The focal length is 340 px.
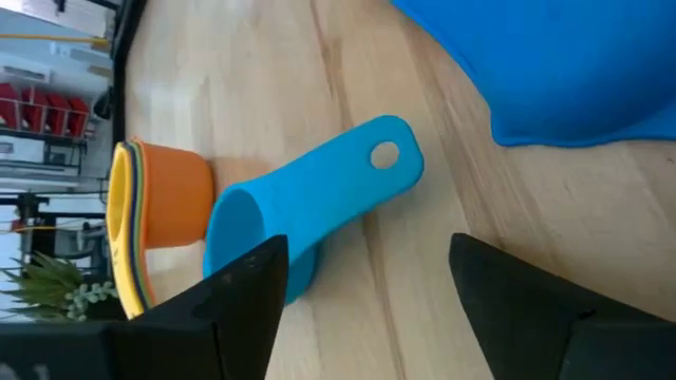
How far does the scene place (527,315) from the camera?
0.229ft

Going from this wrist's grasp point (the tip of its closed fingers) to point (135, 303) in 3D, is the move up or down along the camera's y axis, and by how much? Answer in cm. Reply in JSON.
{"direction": "down", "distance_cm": 5.2}

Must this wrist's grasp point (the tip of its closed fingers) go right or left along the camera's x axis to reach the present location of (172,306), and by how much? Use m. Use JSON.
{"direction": "left", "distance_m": 0.041}

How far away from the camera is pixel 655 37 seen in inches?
2.56

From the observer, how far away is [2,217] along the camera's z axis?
2132mm

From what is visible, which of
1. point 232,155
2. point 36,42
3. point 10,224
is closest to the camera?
point 232,155

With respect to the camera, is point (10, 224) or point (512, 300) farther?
point (10, 224)

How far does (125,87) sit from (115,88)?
0.017 m

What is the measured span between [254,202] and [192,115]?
7.55 inches

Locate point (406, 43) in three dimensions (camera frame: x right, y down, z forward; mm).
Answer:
(26, -58, 133)

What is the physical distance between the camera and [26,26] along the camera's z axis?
137.41 inches

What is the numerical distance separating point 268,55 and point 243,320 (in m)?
0.185

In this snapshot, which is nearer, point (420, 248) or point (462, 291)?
point (462, 291)

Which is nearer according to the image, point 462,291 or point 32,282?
point 462,291

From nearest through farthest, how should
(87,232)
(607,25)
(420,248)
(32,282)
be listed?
(607,25)
(420,248)
(32,282)
(87,232)

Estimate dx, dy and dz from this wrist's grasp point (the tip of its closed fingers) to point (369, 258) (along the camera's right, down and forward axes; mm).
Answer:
(2, 7, 30)

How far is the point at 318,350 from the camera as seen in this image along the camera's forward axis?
6.31 inches

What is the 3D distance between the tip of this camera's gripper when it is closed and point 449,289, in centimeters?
2.9

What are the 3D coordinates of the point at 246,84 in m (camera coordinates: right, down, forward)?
(-0.064, -0.075, 0.234)

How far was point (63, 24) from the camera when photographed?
3.556m

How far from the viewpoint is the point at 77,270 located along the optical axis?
0.410 meters

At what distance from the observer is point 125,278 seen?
0.224 m

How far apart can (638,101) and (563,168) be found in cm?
2.3

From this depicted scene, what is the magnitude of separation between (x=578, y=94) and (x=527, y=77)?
1.2 centimetres

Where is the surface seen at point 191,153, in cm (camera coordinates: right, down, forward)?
(-11.6, -3.1, 26.5)

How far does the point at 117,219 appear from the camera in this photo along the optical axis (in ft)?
0.876

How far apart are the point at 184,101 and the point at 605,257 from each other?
1.157 ft
